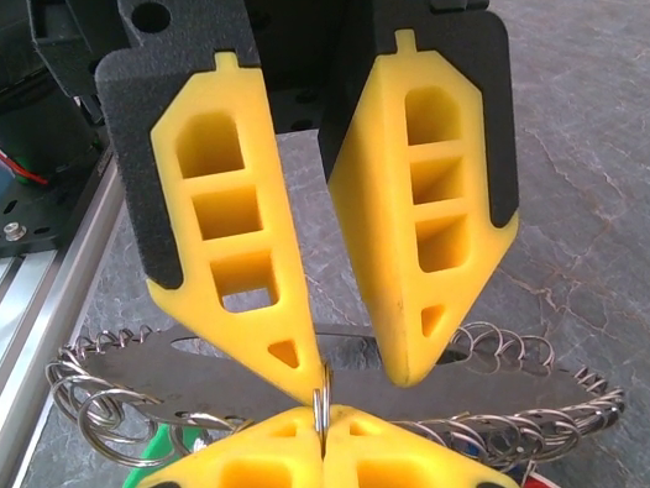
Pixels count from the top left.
Prompt: What's the distance from my viewpoint to the surface at x=635, y=132 in cm? Format: JSON
Response: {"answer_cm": 30.9}

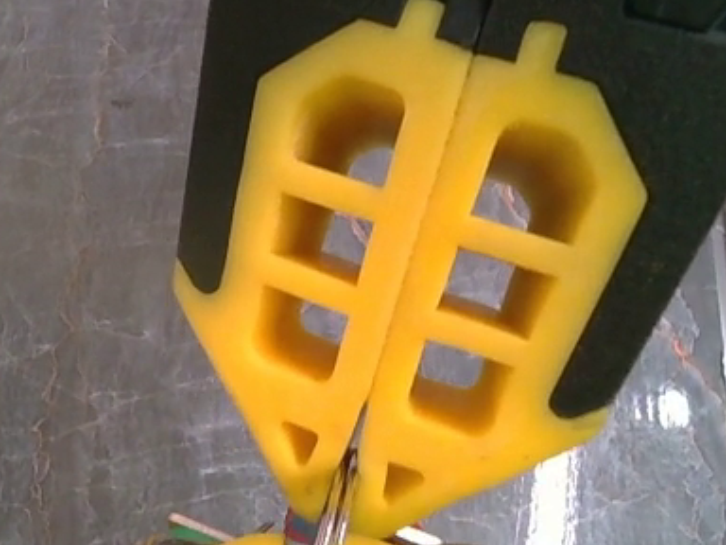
Prompt: What's the distance from my viewpoint to the surface at x=394, y=424 in cm? Format: JSON
Response: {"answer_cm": 8.6}

